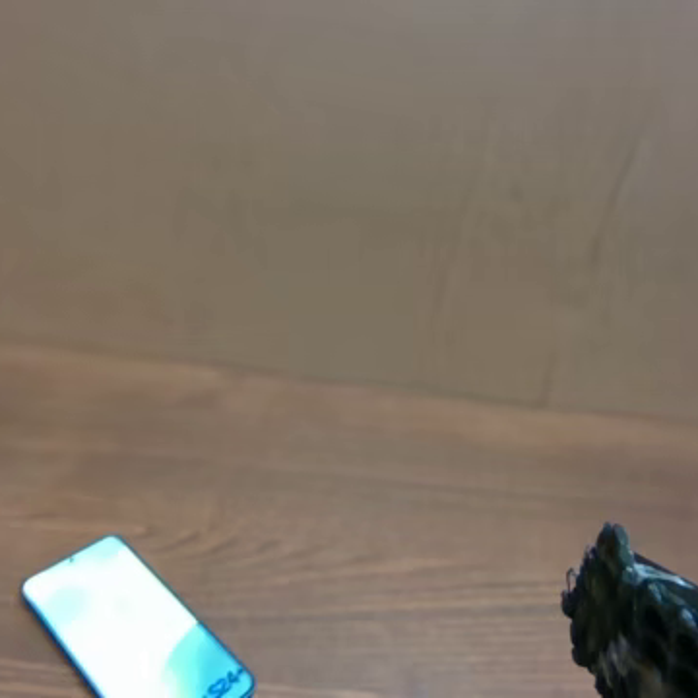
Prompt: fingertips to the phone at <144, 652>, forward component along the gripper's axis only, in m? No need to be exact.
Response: 0.19 m.

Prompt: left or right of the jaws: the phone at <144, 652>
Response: Left.

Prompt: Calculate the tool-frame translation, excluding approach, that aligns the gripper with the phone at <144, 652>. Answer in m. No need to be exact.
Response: Left by 0.09 m / down by 0.26 m.

